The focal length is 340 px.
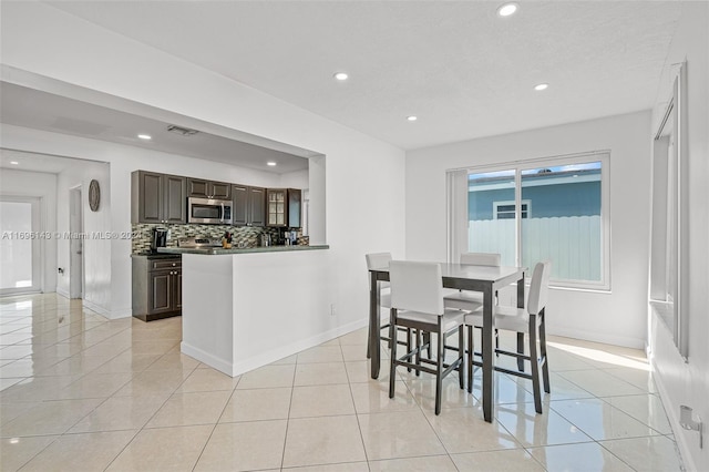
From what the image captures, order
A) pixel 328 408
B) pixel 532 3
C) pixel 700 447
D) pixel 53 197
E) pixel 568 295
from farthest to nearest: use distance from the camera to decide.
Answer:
pixel 53 197, pixel 568 295, pixel 328 408, pixel 532 3, pixel 700 447

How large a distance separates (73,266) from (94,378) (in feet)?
15.5

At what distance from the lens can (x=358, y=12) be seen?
2.03m

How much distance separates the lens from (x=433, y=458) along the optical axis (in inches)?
74.0

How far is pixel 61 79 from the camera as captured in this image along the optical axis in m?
2.00

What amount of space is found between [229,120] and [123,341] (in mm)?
2887

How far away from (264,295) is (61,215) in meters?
6.40

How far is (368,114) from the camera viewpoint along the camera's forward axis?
3.77 m

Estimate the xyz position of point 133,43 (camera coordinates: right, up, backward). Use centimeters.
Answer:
(-151, 131, -230)

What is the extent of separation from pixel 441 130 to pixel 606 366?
122 inches

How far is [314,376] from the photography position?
295cm

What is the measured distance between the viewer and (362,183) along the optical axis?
175 inches

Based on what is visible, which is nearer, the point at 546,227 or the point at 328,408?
the point at 328,408

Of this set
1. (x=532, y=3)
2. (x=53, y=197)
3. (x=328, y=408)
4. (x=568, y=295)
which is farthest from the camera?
(x=53, y=197)

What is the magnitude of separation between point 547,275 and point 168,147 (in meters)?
5.28

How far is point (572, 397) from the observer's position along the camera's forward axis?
2.55m

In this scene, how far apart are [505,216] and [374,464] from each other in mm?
3790

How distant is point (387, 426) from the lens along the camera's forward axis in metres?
2.20

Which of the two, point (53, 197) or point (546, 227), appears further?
point (53, 197)

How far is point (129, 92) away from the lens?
7.52ft

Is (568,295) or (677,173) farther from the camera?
(568,295)

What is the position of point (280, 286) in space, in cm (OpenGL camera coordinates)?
(-74, -51, -340)

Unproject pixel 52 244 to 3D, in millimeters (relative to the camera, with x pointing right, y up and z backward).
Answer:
(-6458, -178, -7211)
